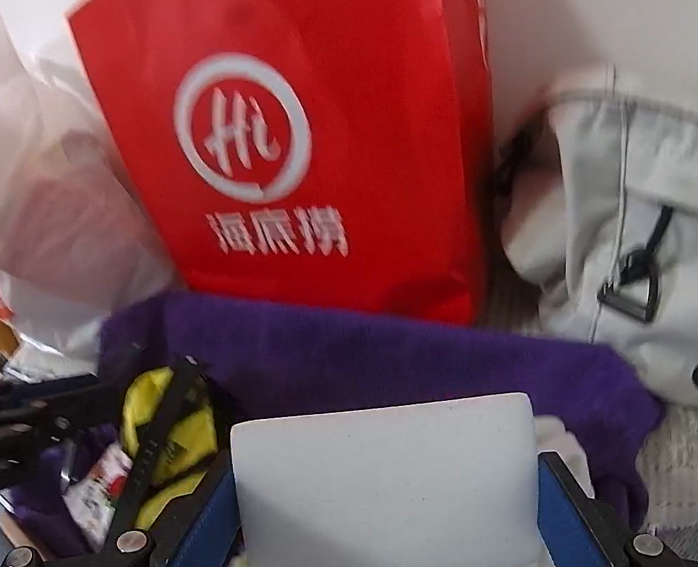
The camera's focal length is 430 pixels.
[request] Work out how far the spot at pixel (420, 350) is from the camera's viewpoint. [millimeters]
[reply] 242 mm.
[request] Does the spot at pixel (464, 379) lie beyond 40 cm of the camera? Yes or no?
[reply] No.
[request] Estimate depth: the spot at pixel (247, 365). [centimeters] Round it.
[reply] 28 cm.
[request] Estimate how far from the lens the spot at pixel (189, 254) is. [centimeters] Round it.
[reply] 30 cm.
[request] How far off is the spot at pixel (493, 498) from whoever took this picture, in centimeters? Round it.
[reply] 9 cm.
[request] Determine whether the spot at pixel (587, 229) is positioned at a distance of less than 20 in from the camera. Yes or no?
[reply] Yes.
